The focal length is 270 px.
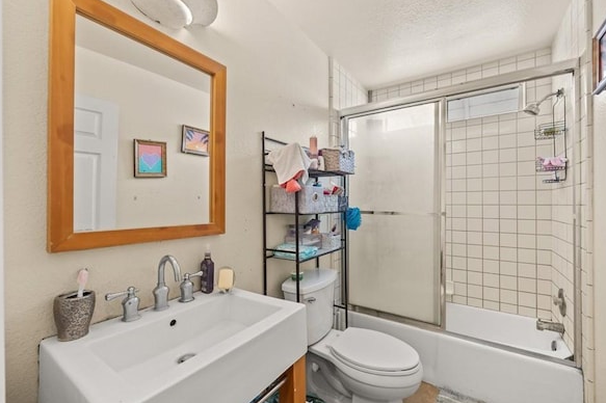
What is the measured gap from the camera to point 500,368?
157 centimetres

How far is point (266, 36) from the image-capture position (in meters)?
1.55

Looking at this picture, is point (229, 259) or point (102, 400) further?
point (229, 259)

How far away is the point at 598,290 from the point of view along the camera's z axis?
3.96ft

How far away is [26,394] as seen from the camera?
0.75m

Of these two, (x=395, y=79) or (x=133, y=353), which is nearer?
(x=133, y=353)

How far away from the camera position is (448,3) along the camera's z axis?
1537 millimetres

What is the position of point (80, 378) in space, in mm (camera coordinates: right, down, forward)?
(-477, 381, 599)

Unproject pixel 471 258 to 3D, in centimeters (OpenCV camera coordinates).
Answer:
(151, 51, 240)

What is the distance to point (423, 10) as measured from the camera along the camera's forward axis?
5.26 feet

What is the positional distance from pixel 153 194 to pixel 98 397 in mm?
657

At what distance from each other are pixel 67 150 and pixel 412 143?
1902mm

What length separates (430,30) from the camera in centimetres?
179

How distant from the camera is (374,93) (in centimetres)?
284

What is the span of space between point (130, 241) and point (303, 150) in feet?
2.69

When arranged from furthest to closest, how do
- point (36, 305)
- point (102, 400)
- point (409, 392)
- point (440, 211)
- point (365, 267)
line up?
point (365, 267) > point (440, 211) > point (409, 392) > point (36, 305) > point (102, 400)

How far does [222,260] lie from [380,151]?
57.4 inches

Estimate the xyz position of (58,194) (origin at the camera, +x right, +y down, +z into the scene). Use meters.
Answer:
(-0.69, -0.02, 0.79)

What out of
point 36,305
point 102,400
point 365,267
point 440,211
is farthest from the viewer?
point 365,267

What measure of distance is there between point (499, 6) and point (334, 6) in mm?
959

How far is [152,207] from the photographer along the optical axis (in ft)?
3.36

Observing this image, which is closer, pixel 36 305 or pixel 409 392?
pixel 36 305

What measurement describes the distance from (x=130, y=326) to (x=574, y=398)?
209 cm
